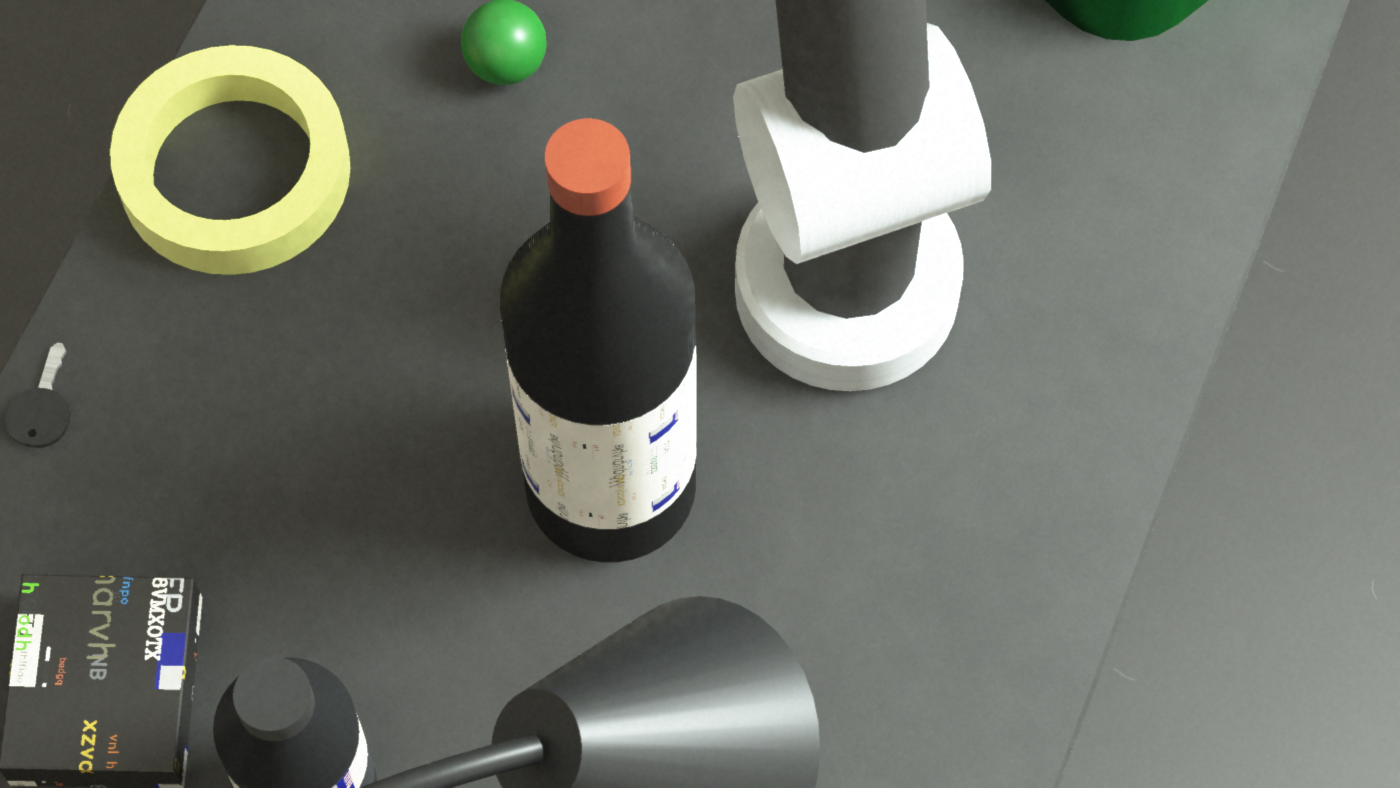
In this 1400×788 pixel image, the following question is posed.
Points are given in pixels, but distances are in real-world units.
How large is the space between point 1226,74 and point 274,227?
451mm

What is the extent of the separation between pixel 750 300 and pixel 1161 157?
8.47 inches

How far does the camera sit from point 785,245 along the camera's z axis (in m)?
1.262

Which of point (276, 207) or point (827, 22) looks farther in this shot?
point (276, 207)

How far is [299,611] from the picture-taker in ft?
4.338

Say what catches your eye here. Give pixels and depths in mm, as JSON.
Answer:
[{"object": "key", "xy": [40, 408], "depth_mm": 1358}, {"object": "ball", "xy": [503, 42], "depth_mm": 1397}]

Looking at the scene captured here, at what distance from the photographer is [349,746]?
1204 millimetres

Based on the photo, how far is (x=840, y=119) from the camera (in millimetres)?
1205

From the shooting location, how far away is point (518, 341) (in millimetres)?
1165

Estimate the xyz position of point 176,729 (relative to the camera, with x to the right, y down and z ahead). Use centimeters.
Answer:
(-21.9, 14.1, 127.3)

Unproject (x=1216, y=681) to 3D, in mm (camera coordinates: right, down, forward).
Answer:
(333, 186, 1960)

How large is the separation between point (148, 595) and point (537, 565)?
0.168 metres

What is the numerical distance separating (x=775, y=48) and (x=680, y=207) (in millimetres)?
96

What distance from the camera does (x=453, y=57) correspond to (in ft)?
4.712

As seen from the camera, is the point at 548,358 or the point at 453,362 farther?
the point at 453,362

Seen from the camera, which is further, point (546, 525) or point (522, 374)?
point (546, 525)

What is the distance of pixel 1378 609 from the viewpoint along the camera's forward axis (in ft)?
6.496

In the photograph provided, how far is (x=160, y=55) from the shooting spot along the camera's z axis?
2.152 meters
